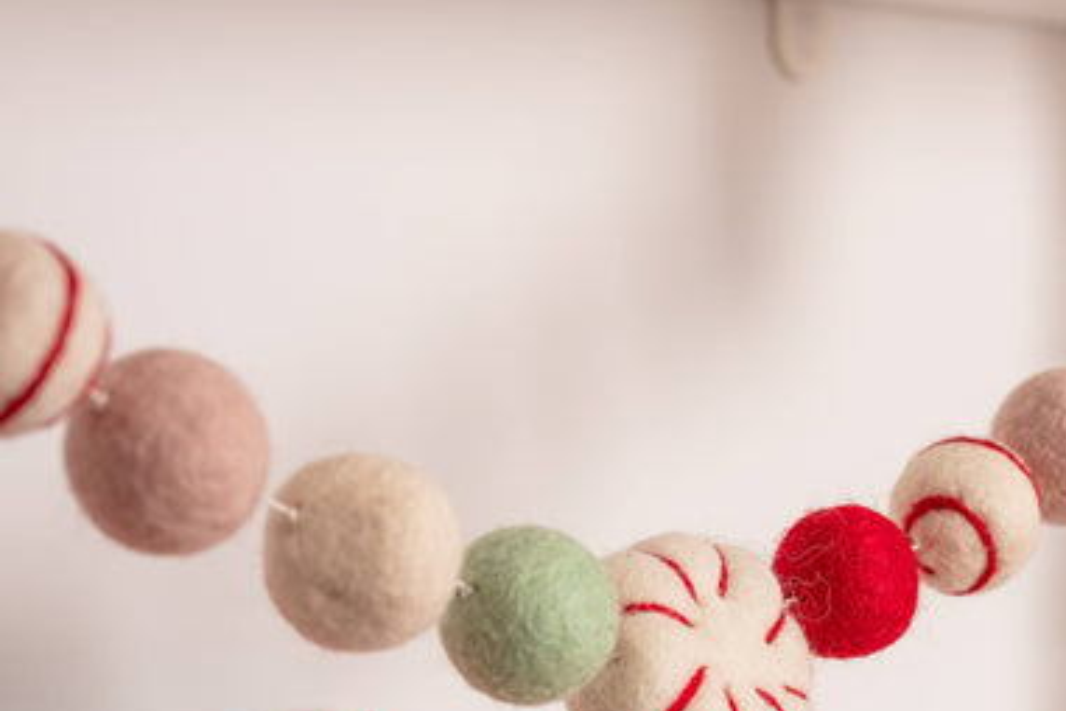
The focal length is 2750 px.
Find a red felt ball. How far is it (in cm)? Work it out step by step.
Location: (849, 580)
Endpoints: (821, 510), (877, 650)
Apparent span = √((877 − 821)² + (650 − 510)²) = 151 px
True span ≈ 2.2 cm
Distance = focal length × true span / apparent span = 2750 × 2.2 / 151 = 40.1 cm
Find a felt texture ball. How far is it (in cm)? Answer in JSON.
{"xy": [700, 676], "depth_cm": 38.7}
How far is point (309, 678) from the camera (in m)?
0.455
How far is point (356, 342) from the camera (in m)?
0.456
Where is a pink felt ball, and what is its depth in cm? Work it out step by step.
Location: (169, 452)
Endpoints: (155, 348), (180, 555)
Apparent span = √((180 − 155)² + (555 − 348)²) = 209 px
True span ≈ 2.7 cm
Distance = focal length × true span / apparent span = 2750 × 2.7 / 209 = 35.5 cm
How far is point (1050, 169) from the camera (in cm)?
54.1
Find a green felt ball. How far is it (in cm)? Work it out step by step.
Location: (530, 617)
Endpoints: (507, 701), (552, 530)
Apparent span = √((552 − 507)² + (701 − 530)²) = 177 px
True span ≈ 2.4 cm
Distance = focal length × true span / apparent span = 2750 × 2.4 / 177 = 37.3 cm
